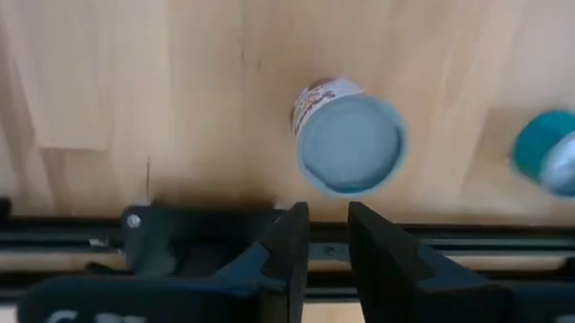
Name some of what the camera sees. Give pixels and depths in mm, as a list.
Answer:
- red can (350, 143): 183 mm

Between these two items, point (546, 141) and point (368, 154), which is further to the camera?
point (546, 141)

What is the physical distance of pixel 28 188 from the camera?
241mm

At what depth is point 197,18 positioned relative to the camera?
20.1cm

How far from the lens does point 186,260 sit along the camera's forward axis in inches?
8.98

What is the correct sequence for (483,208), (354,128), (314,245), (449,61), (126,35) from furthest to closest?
1. (483,208)
2. (314,245)
3. (449,61)
4. (126,35)
5. (354,128)

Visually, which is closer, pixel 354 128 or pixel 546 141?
pixel 354 128

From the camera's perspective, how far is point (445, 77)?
22.8cm

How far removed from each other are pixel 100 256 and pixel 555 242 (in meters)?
0.400

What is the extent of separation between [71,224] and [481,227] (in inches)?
13.68

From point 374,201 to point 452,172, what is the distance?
69 millimetres

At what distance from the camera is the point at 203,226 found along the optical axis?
238 millimetres

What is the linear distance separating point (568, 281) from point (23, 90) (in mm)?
484

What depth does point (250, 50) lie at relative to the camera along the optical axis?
0.693 feet

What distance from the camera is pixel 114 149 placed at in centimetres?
23.3

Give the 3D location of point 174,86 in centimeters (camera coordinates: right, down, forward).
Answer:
(-7.7, -5.1, 21.8)

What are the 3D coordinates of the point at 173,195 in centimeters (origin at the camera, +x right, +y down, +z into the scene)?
(-8.9, 2.7, 25.2)

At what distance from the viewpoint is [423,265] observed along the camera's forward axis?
0.062 m
